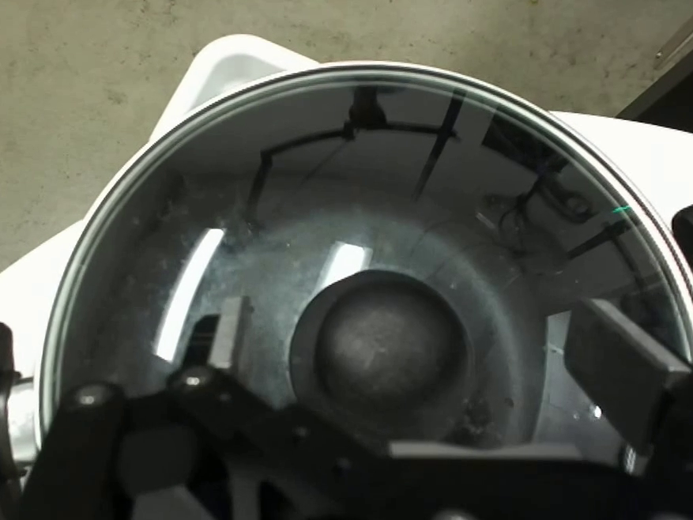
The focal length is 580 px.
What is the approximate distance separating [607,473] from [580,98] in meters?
1.298

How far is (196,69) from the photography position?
345 millimetres

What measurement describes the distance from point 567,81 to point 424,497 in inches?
52.48

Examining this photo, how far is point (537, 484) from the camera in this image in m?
0.094

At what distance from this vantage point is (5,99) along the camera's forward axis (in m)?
1.118

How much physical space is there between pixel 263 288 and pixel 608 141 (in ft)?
0.828

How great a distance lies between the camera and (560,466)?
3.89 inches

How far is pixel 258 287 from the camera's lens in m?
0.250

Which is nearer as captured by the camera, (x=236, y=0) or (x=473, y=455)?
(x=473, y=455)

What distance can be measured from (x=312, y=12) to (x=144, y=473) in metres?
1.258

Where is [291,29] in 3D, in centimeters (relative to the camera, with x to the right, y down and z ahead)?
(-11.8, -48.8, 121.4)

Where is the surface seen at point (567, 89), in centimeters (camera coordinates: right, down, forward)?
(46.2, -35.9, 126.0)

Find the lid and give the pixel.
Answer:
(281, 180)

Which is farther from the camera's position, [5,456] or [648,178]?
[648,178]

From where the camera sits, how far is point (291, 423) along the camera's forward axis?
95 millimetres

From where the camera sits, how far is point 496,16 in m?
1.279

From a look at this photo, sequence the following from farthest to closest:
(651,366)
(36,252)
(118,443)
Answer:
(36,252), (651,366), (118,443)

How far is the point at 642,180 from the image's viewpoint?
37.4cm
